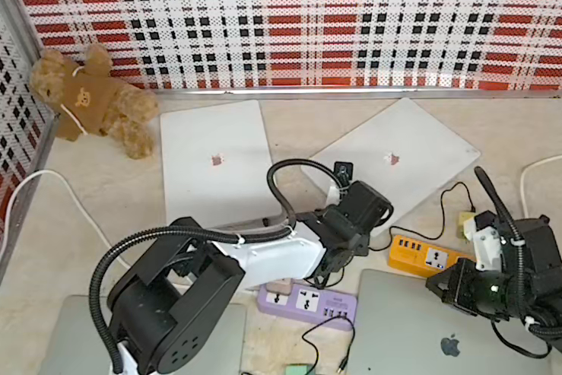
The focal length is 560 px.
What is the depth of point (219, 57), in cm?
122.7
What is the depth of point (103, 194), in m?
1.075
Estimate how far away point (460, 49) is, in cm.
122.4
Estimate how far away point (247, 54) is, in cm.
121.9
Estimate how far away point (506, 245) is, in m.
0.694
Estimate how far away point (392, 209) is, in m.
0.801
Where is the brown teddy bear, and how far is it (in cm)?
(86, 96), 111.7 cm
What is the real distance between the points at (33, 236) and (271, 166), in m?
0.496
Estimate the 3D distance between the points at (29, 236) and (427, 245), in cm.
71.7
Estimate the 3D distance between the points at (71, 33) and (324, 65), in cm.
54.1
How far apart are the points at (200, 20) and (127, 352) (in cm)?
75.0
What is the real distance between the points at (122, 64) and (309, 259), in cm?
74.3
